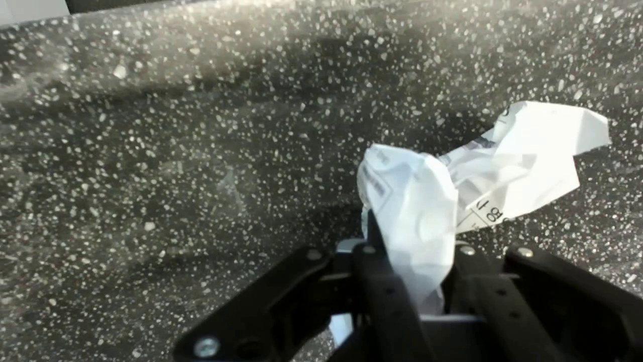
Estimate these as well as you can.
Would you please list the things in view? Crumpled white paper, black gripper, dark speckled surface
The crumpled paper at <414, 211> is how far from the camera, in centimetres? Number only. 12.4
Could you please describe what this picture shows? A black gripper is at a crumpled piece of white printed paper above a dark, white-speckled surface.
Quick check: how far is the spot at <472, 297> from the crumpled paper at <414, 211>, in centimetres? Number only. 3.5
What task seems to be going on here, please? Picking up or handling crumpled paper
